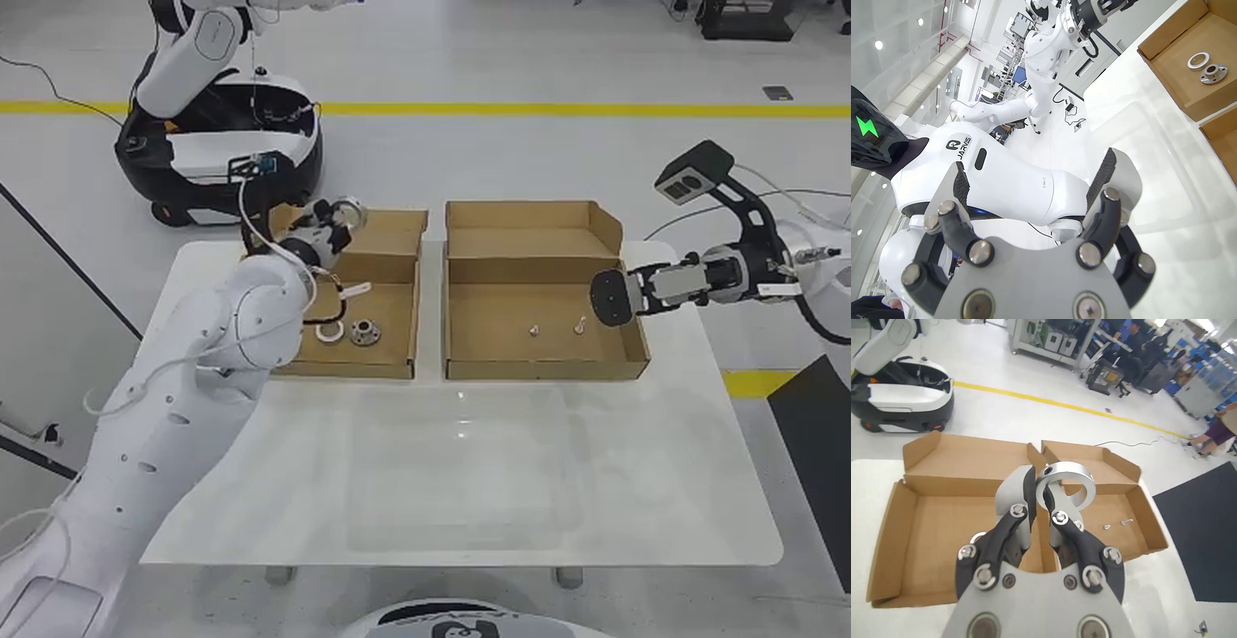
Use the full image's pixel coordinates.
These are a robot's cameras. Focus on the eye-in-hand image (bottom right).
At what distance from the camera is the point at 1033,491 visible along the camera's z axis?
0.12 m

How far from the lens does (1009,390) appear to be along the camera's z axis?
1786 mm

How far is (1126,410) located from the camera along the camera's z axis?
267.7cm

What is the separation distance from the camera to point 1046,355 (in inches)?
94.00

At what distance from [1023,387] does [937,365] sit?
1058mm

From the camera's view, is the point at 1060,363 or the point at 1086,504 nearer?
the point at 1086,504

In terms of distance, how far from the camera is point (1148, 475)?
1954 mm

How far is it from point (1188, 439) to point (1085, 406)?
9.649 ft

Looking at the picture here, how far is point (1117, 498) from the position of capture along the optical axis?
527 millimetres

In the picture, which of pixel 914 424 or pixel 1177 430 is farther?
pixel 1177 430

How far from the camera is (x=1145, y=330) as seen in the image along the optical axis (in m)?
2.41

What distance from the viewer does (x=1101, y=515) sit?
46.5 cm

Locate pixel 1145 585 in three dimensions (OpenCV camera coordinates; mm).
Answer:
(314, 309, 399)

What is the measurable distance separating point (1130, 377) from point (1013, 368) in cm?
240.5

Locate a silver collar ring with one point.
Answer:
(1067, 483)

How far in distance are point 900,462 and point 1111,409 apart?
2920 mm

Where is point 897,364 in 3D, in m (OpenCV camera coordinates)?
(-1.028, -0.837, 0.920)

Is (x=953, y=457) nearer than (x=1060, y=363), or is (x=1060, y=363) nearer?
(x=953, y=457)
